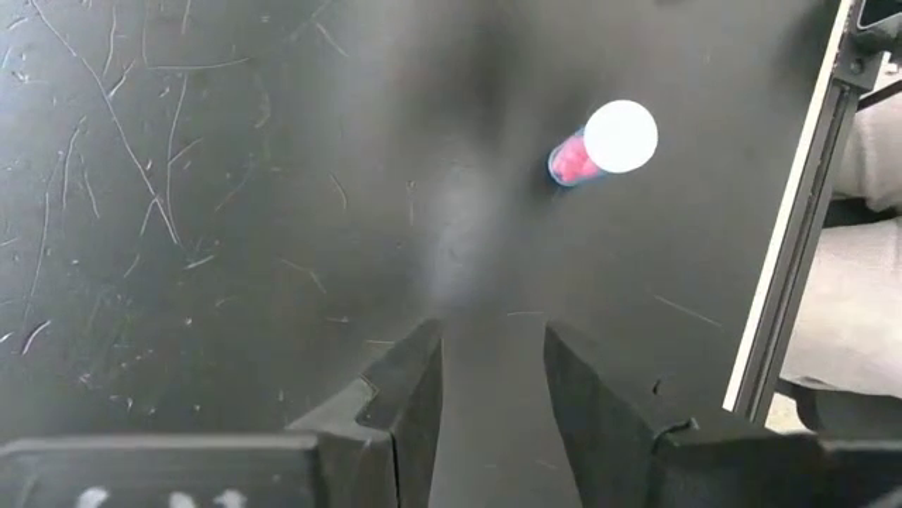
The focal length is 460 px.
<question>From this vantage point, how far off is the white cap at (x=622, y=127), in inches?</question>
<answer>7 inches</answer>
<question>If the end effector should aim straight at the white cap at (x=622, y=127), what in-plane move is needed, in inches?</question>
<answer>2 inches right, then 2 inches up</answer>
